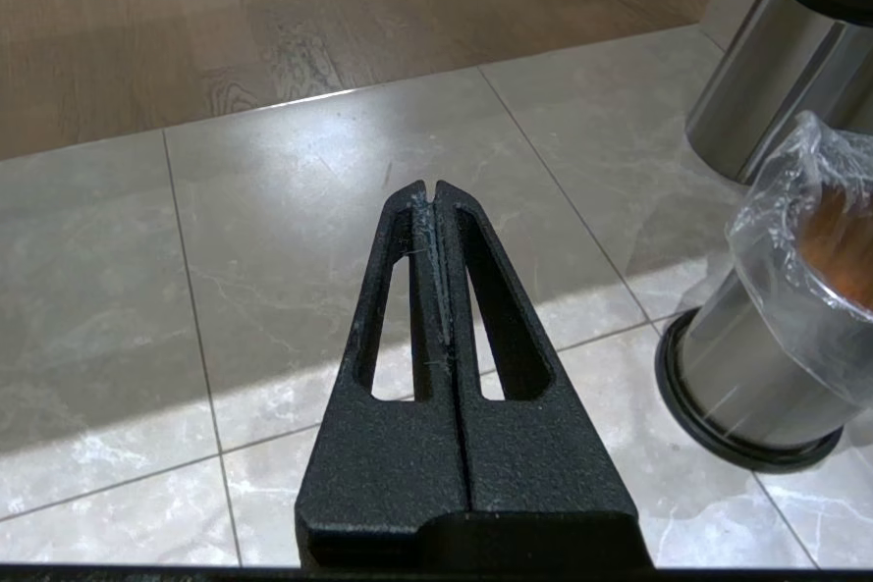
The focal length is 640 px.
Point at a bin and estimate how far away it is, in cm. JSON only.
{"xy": [840, 6], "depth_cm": 85.0}
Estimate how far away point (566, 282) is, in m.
0.945
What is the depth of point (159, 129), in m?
1.145
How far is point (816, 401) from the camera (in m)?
0.672
